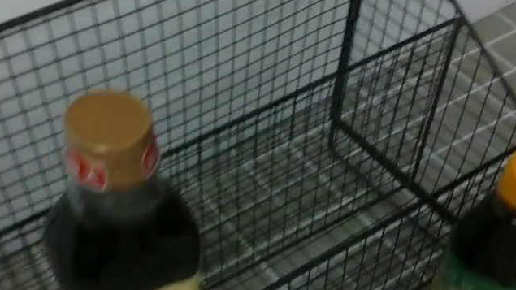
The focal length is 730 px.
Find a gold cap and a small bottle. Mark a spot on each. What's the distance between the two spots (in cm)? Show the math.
Gold cap: at (109, 127), depth ≈ 27.1 cm
Small bottle: at (495, 266), depth ≈ 41.7 cm
Difference in the image plane ≈ 20.8 cm
Depth difference = 41.7 - 27.1 = 14.6 cm
Total distance = √(difference in the image plane² + depth difference²) = √(20.8² + 14.6²) = 25.4 cm
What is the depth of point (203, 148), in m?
0.618
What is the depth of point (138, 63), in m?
0.499
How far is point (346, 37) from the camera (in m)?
0.557
